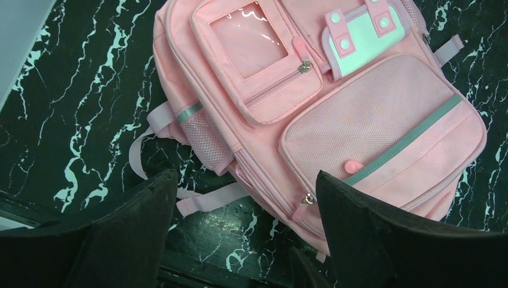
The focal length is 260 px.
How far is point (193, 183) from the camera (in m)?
0.38
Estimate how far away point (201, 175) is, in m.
0.38
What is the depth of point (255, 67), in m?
0.29
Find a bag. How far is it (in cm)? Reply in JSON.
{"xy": [309, 90], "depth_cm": 30.1}
